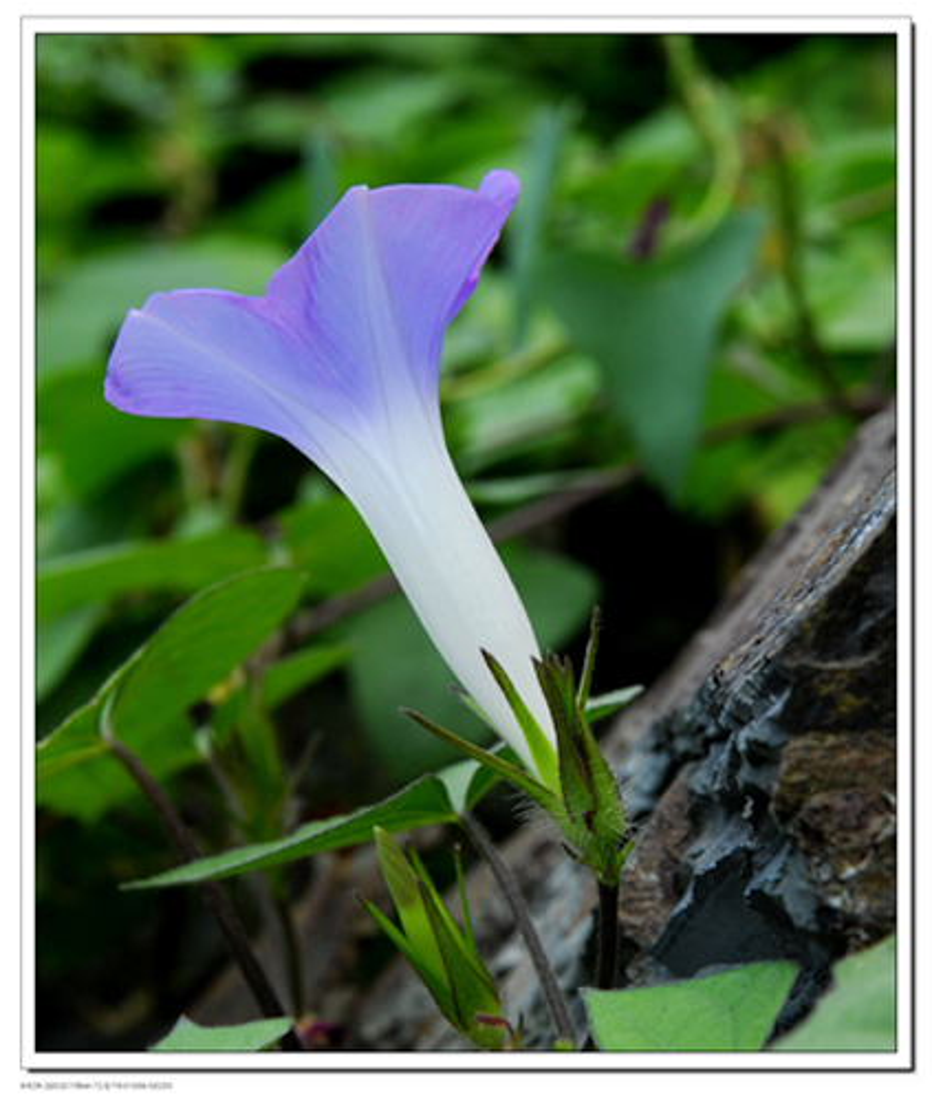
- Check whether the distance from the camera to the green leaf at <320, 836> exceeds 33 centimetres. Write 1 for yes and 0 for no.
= 0
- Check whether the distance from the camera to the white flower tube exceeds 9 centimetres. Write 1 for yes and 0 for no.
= 1
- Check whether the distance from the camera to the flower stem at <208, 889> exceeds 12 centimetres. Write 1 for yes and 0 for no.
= 1
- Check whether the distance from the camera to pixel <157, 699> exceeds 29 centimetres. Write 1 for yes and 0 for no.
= 0
